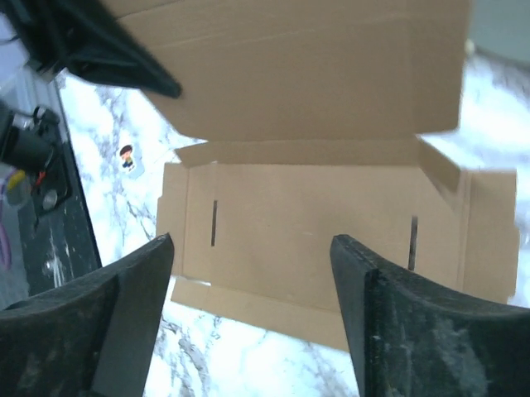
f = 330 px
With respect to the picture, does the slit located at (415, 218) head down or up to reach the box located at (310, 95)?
up
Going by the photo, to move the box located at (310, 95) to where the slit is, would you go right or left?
right
